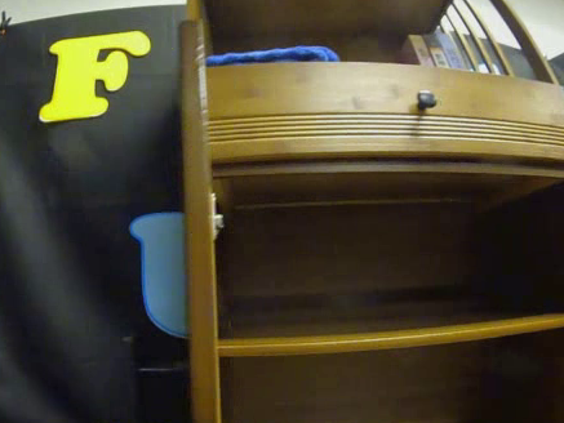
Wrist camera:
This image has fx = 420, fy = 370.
How far is the blue cloth near 269,56 to the spot at 14,138?
=> approximately 708 millimetres
Which one is less deep in the scene, the spot at 141,103 or the spot at 229,57?
=> the spot at 229,57
i need the depth for the blue cloth near 269,56
=> approximately 559 millimetres
Estimate how far from the lens the spot at 532,206 is.
=> approximately 649 millimetres
camera to the spot at 476,21 distance pls
=> approximately 716 millimetres
How far into the scene is the spot at 14,138, counting from the camera?
=> approximately 863 millimetres
I need to know if the spot at 399,418 is closer than 2000 millimetres to the camera.
=> yes
What's the spatial distance between the spot at 476,21 and the spot at 141,103?
=> approximately 820 millimetres
